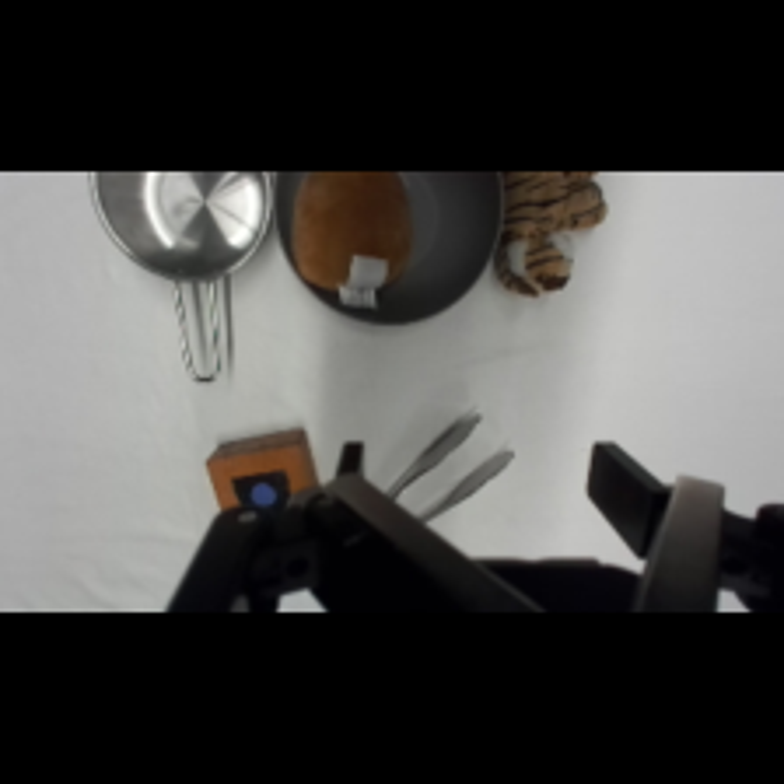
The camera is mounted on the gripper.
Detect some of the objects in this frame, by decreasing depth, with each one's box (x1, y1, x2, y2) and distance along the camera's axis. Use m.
metal tongs: [388, 413, 514, 525]; 0.438 m
orange box: [206, 430, 318, 511]; 0.398 m
black pan: [276, 172, 504, 326]; 0.375 m
stainless steel pan: [91, 172, 273, 382]; 0.373 m
brown plush toy: [497, 172, 609, 298]; 0.337 m
brown plush toy: [294, 172, 413, 290]; 0.300 m

